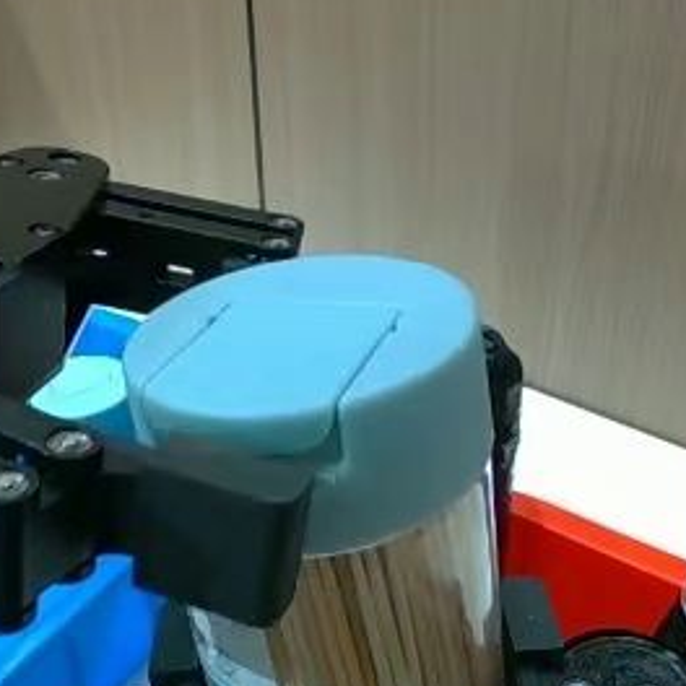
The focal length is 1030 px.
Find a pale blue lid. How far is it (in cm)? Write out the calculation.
Location: (339, 362)
Edge pixels: (139, 432), (483, 379)
Size in the image = sqrt((483 - 139)**2 + (432 - 379)**2) = 348 px
True size ~ 4.1 cm
Distance = focal length * true size / size in the image = 1030 * 4.1 / 348 = 12.1 cm
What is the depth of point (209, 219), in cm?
18.8
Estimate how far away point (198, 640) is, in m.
0.139
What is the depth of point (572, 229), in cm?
56.3
